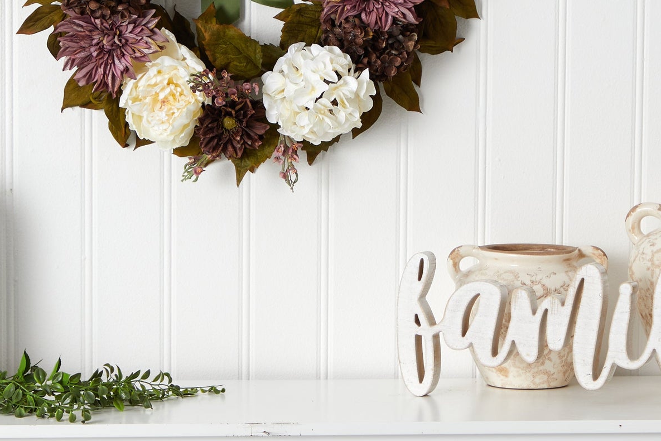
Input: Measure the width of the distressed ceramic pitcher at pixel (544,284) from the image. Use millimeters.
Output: Approx. 172 millimeters
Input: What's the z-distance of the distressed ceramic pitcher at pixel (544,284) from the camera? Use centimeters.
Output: Approx. 138.0 centimeters
